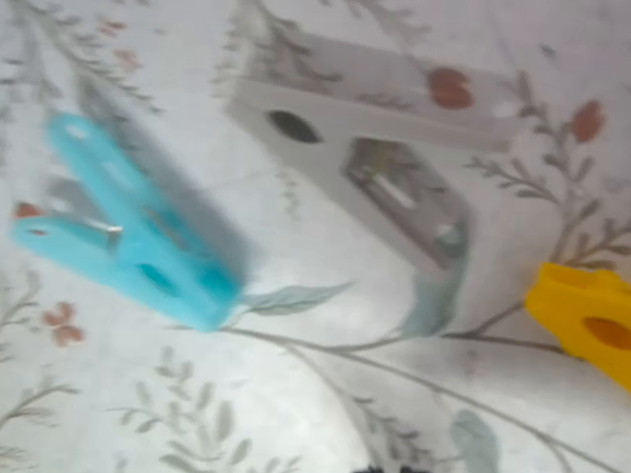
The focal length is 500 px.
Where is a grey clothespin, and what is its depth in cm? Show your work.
Location: (344, 134)
Edge pixels: (328, 195), (425, 75)
Size in the image = sqrt((425 - 328)**2 + (195 - 75)**2) = 154 px
True size ~ 3.1 cm
Depth = focal length * true size / size in the image = 500 * 3.1 / 154 = 10.1 cm
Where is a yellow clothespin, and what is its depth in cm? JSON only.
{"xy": [626, 326], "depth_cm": 9.6}
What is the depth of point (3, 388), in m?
0.14
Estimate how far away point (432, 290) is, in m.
0.11
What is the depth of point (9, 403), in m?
0.14
